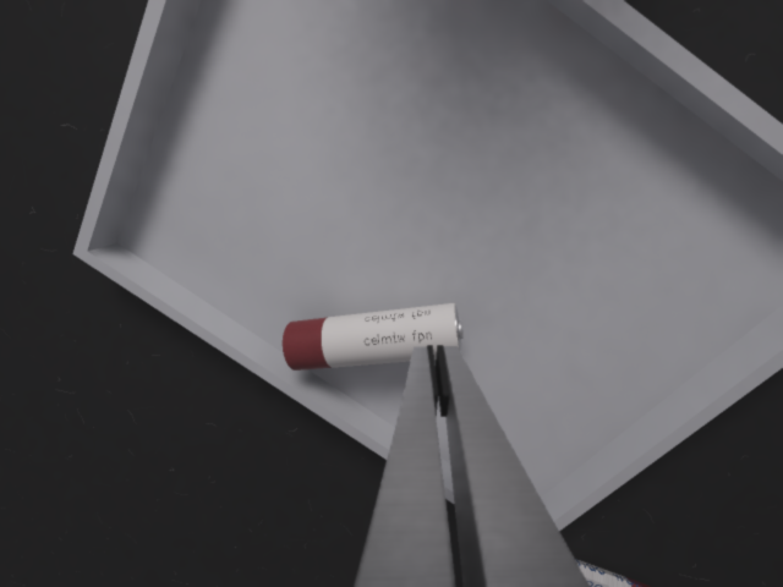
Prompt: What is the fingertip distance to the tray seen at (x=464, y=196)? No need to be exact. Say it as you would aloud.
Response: sixty-seven millimetres

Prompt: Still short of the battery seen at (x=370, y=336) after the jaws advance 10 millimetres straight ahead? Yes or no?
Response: yes

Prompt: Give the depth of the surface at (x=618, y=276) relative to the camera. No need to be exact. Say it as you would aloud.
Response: one hundred forty-five millimetres

